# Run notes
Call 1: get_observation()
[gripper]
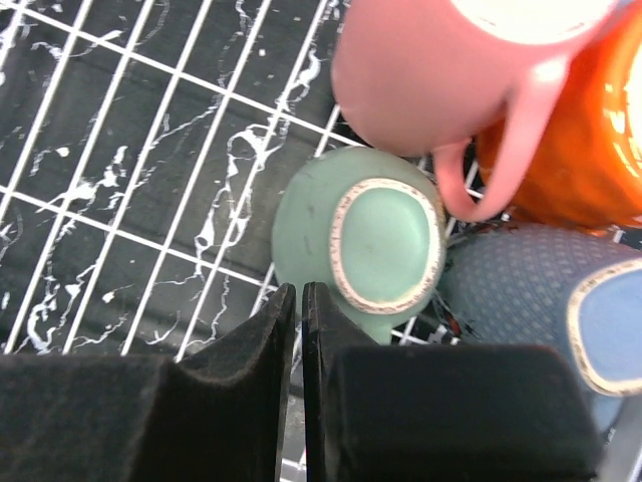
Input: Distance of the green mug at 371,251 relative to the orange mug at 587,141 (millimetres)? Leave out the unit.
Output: 82
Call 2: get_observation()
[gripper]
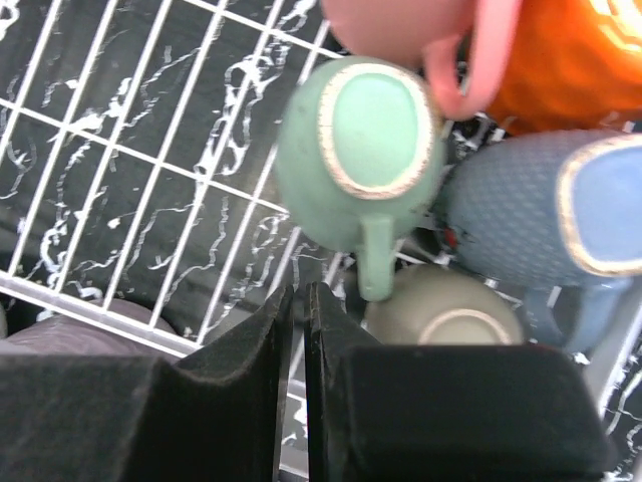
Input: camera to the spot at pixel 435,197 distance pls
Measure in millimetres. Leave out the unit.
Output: 197
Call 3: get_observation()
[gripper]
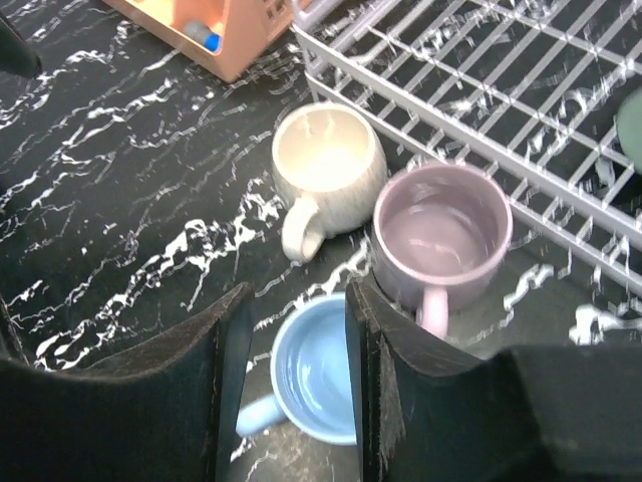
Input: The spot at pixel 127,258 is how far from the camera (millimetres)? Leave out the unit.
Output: 396
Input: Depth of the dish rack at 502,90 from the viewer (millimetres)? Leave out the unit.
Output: 388
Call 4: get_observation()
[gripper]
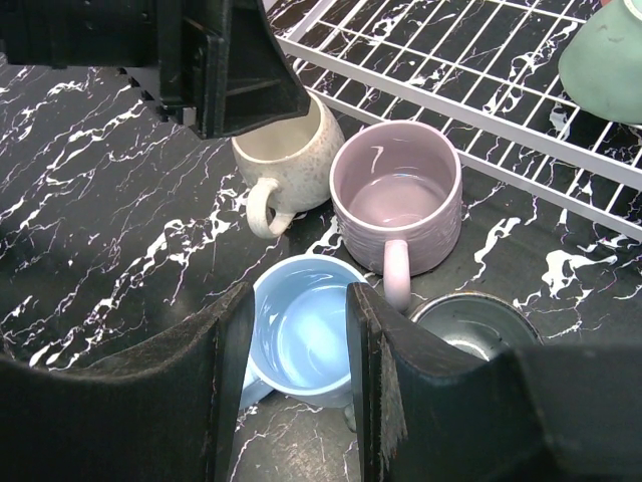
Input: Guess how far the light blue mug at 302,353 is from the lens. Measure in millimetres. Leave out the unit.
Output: 269
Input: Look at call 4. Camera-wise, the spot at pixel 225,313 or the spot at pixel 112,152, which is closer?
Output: spot at pixel 225,313
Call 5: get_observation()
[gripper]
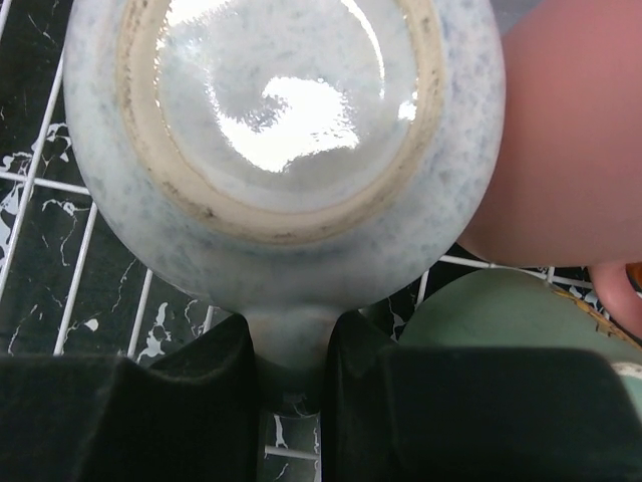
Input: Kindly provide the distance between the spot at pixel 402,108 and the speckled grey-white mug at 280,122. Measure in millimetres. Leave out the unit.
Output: 21
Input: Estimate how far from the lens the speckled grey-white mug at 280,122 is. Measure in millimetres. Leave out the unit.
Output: 65
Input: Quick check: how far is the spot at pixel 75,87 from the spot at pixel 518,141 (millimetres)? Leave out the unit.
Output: 95
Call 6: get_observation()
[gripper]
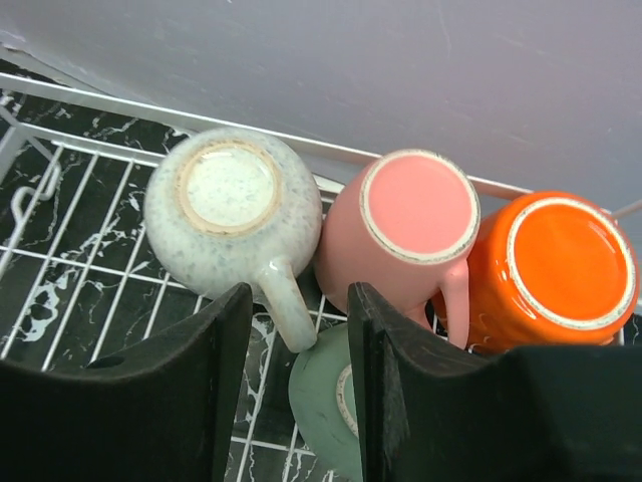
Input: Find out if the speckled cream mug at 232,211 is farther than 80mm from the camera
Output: yep
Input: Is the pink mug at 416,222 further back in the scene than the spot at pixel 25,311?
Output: nope
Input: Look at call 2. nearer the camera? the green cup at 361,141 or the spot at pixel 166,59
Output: green cup at 361,141
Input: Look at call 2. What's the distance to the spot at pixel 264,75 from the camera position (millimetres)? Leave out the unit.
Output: 246
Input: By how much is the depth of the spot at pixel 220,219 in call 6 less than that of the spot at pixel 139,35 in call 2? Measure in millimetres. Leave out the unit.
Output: 59
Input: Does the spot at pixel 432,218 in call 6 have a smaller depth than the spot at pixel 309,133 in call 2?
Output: nope
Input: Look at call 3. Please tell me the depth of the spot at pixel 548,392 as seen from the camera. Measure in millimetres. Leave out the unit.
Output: 35
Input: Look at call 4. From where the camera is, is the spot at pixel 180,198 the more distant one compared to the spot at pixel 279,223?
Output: yep
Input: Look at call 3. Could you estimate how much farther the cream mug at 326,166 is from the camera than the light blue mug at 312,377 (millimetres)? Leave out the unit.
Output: 64
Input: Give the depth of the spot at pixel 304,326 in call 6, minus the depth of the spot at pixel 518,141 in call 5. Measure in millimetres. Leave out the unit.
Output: 107
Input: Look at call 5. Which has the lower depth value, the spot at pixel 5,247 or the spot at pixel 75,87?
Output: spot at pixel 75,87
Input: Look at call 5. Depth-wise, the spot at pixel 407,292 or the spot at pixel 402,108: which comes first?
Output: spot at pixel 402,108
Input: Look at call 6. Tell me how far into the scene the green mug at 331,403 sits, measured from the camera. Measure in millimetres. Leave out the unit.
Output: 203
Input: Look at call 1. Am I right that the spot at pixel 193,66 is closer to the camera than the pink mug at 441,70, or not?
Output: nope
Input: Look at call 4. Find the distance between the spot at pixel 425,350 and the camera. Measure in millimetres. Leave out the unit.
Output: 80
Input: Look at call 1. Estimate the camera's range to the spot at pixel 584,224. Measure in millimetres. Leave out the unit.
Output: 167
